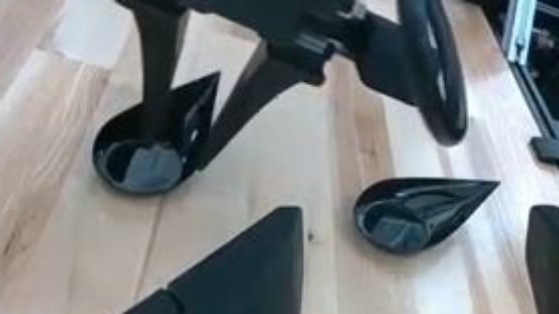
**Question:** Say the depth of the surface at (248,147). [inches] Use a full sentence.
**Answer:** The depth of the surface at (248,147) is 15 inches.

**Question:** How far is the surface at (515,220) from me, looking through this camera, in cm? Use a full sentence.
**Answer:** From the lens, the surface at (515,220) is about 40 centimetres away.

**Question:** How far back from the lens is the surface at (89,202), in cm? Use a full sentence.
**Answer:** Seen from the camera, the surface at (89,202) lies at a depth of 31 centimetres.

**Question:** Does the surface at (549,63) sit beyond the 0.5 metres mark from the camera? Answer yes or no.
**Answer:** Yes

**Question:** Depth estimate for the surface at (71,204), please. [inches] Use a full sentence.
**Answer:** The camera is separated from the surface at (71,204) by 12 inches.

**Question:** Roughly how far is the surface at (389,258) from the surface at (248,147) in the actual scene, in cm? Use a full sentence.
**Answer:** The 3D distance between the surface at (389,258) and the surface at (248,147) comes to 10 centimetres.

